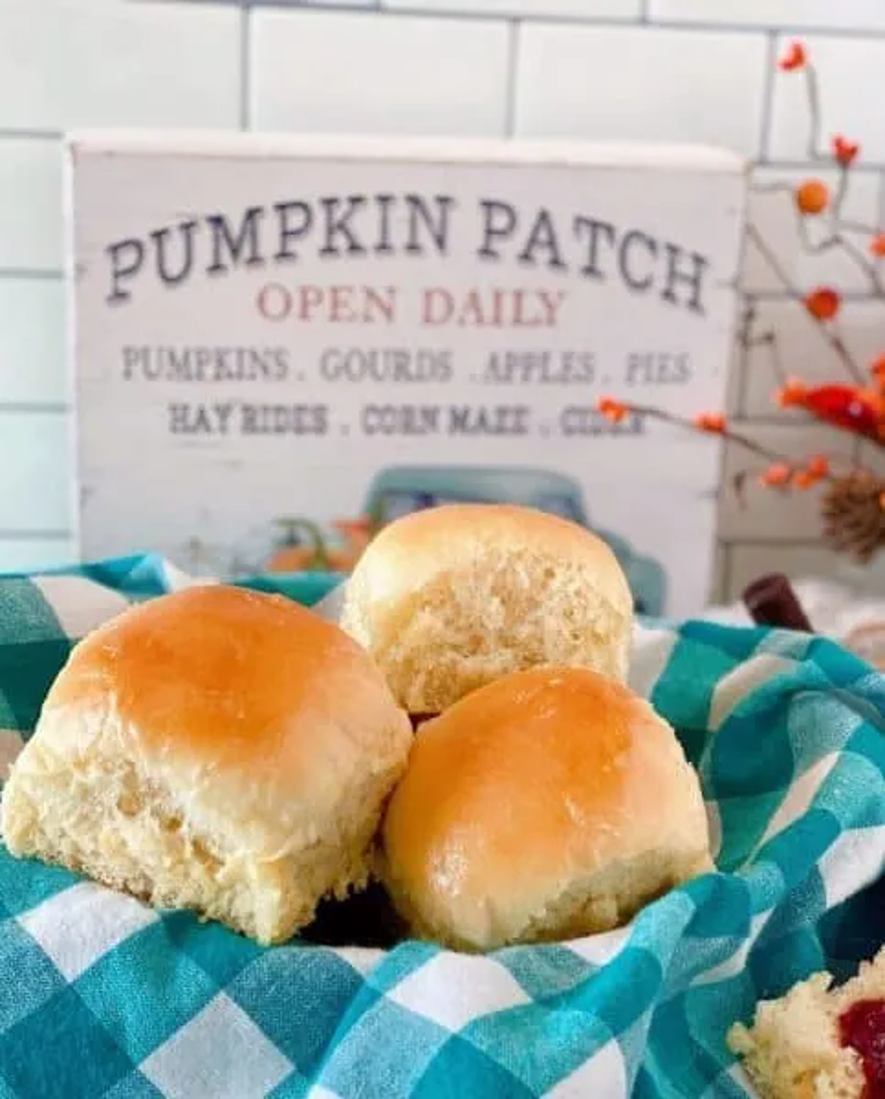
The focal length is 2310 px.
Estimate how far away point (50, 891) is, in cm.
49.0
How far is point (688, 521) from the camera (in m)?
0.79
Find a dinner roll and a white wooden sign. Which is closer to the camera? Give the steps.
Dinner roll: at (541, 812), depth ≈ 49.0 cm
White wooden sign: at (398, 343), depth ≈ 75.2 cm
Compare the depths: 49.0 < 75.2
Closer: dinner roll
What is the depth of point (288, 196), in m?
0.73
